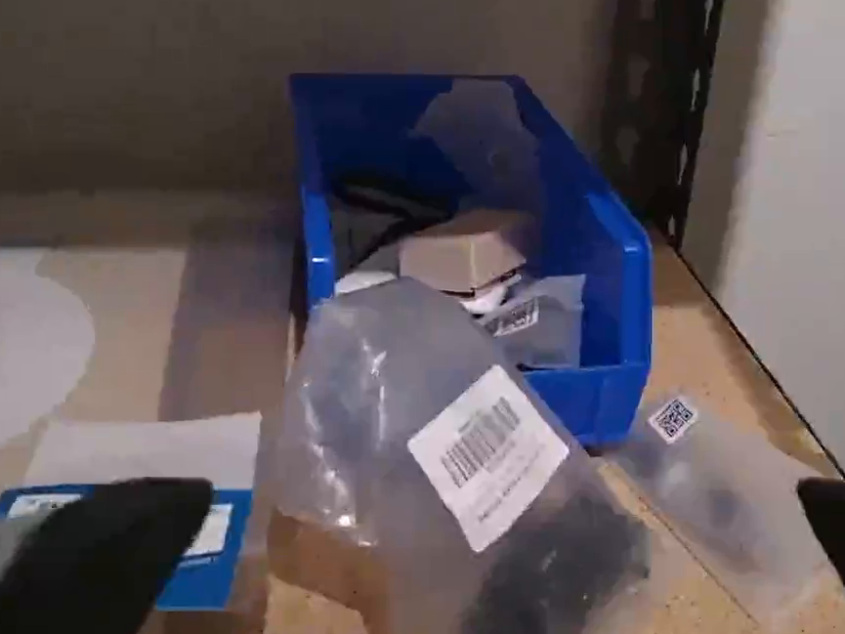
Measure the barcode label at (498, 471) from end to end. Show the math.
True size: about 3.1 cm
Edges: (446, 408), (528, 506)
Size in the image = sqrt((528 - 446)^2 + (506 - 408)^2) = 128 px
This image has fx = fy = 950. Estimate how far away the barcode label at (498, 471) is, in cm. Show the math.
Depth = focal length * true size / size in the image = 950 * 3.1 / 128 = 23.0 cm
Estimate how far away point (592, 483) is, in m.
0.244
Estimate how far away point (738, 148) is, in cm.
51.1
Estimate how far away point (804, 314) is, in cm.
57.2
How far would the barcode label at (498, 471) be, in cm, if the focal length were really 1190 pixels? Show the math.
Depth = focal length * true size / size in the image = 1190 * 3.1 / 128 = 28.8 cm
